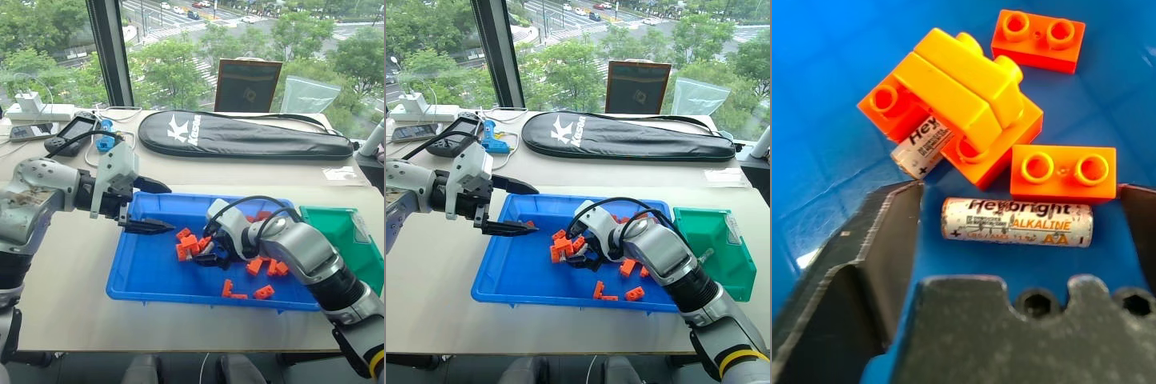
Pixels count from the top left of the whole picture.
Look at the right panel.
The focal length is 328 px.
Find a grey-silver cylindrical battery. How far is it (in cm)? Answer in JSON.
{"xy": [1018, 223], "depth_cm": 10.1}
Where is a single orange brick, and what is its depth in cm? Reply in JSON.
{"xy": [1064, 173], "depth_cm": 9.7}
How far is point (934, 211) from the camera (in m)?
0.12
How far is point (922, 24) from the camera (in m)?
0.13
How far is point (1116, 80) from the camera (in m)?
0.12
